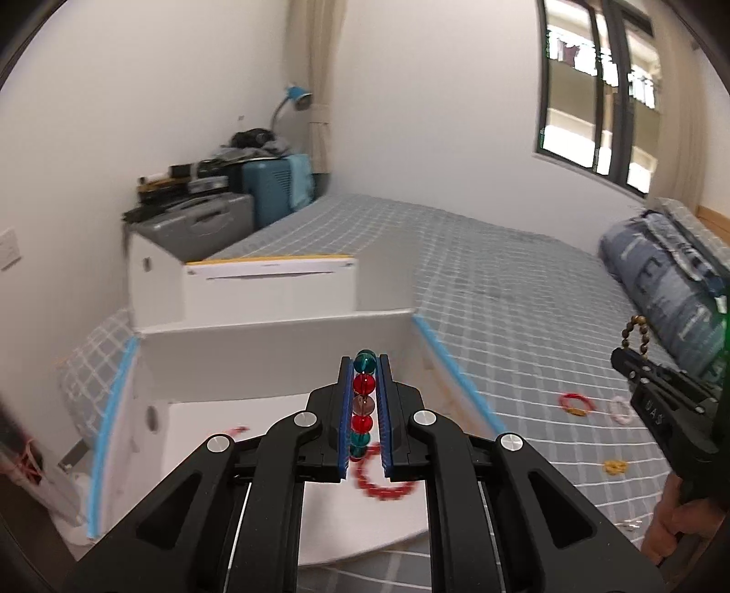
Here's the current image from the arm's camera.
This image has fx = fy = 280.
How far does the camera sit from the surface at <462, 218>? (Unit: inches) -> 46.1 inches.
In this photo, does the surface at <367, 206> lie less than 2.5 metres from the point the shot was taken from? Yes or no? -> Yes.
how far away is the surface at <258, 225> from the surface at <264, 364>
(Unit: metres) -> 0.830 metres.
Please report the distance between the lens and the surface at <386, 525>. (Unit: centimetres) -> 21.2 centimetres.
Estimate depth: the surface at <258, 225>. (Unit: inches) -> 39.4 inches.
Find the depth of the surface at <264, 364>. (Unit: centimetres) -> 31.0 centimetres.
